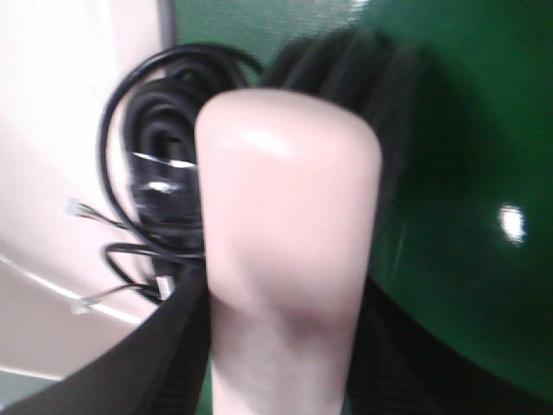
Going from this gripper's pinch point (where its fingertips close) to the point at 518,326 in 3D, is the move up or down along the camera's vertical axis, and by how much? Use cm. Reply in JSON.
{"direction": "down", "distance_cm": 1.9}

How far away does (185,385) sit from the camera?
89 mm

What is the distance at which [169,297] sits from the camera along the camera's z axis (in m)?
0.098

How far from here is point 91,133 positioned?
0.568 feet

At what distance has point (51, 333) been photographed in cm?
21.4

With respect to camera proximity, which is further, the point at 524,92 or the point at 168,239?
the point at 168,239

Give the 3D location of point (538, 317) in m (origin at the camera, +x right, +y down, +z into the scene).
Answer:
(0.089, 0.042, 0.147)

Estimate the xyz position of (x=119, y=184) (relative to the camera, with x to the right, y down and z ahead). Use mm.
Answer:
(-68, -5, 185)

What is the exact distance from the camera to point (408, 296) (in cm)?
15.6

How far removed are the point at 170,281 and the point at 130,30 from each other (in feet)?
0.340

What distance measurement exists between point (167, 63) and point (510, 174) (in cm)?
11.6

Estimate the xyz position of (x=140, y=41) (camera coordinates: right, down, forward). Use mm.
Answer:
(-46, -52, 144)

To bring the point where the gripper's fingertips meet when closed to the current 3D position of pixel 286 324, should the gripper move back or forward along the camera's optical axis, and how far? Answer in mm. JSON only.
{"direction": "back", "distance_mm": 20}

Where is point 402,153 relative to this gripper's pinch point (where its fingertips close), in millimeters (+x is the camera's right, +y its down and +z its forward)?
(42, -44, 25)

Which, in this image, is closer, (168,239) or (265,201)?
(265,201)

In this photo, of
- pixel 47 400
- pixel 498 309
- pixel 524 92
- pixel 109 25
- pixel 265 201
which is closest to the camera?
pixel 47 400

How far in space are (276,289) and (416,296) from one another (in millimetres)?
78

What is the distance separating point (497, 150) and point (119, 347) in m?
0.112

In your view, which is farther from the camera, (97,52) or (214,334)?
(97,52)

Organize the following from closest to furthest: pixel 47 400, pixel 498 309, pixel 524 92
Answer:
pixel 47 400, pixel 524 92, pixel 498 309

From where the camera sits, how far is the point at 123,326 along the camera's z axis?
0.749 feet

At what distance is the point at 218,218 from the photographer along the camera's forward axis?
10.0 cm

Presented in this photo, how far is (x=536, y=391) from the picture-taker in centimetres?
15.0

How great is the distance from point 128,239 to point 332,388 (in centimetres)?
12.7

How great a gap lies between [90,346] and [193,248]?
2.99 inches

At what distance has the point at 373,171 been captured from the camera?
8.9 centimetres

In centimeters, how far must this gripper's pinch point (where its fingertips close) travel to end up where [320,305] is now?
2.6
